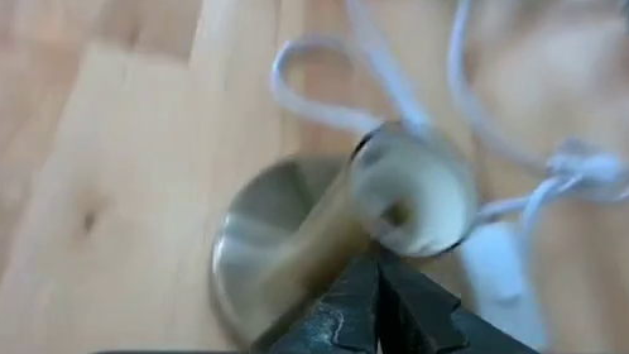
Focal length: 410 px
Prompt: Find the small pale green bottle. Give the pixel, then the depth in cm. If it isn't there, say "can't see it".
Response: can't see it

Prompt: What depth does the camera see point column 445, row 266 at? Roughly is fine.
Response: 20 cm

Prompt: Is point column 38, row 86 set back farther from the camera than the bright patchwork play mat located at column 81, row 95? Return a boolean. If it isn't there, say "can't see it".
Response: can't see it

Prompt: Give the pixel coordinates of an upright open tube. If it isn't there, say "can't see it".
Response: column 416, row 197

